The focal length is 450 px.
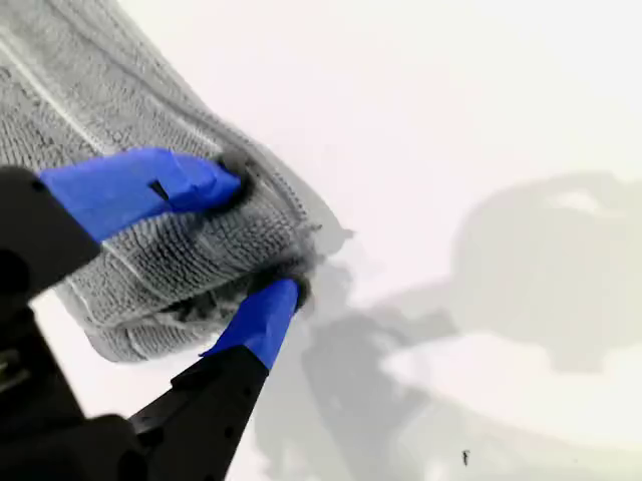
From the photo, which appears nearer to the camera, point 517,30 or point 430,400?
point 517,30

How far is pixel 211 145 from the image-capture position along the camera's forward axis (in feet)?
0.523

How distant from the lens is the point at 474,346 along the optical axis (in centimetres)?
15.7

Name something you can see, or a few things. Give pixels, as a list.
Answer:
- towel (151, 230)

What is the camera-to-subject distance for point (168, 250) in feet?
0.535

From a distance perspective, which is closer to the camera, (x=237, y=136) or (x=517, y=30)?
(x=517, y=30)

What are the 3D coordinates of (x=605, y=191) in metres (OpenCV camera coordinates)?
(0.080, -0.014, 0.129)

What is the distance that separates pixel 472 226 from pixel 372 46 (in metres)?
0.064

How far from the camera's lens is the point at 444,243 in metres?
0.149

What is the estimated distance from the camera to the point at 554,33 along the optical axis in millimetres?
121

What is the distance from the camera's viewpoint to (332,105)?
146 mm

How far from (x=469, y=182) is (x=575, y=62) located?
0.041 metres

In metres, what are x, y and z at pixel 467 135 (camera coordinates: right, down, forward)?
(0.043, -0.031, 0.136)

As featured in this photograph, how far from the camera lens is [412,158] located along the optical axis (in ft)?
0.470

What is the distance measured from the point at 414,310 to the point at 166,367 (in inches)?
4.43

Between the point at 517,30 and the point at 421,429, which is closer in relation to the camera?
the point at 517,30

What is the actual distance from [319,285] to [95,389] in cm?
12.8

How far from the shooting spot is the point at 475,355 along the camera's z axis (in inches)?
6.22
